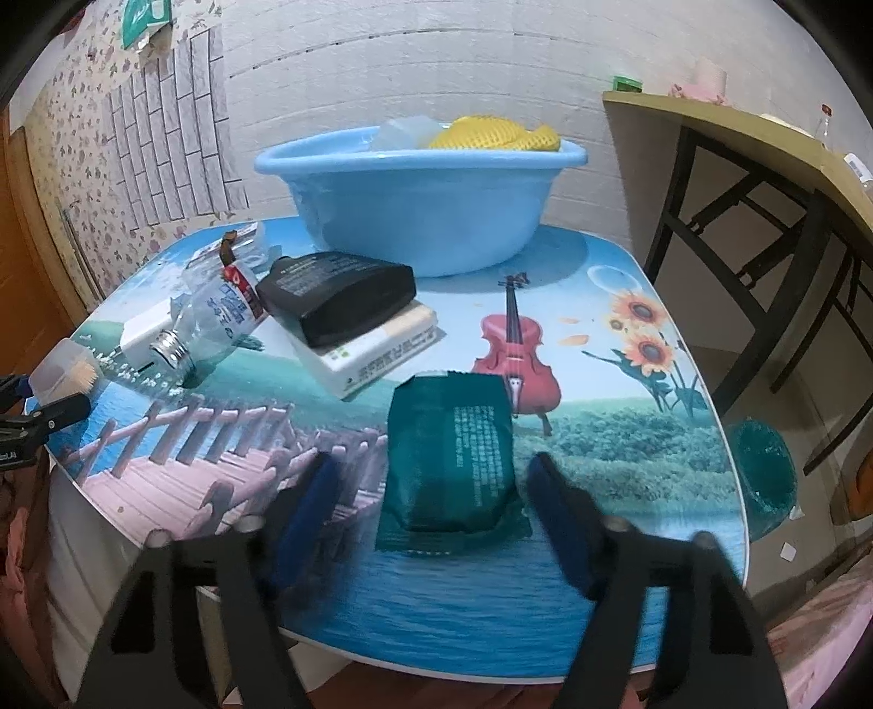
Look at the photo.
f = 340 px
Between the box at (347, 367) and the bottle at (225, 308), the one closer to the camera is the box.
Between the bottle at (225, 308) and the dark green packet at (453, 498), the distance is 6.4 inches.
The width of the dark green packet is 1.8 inches.
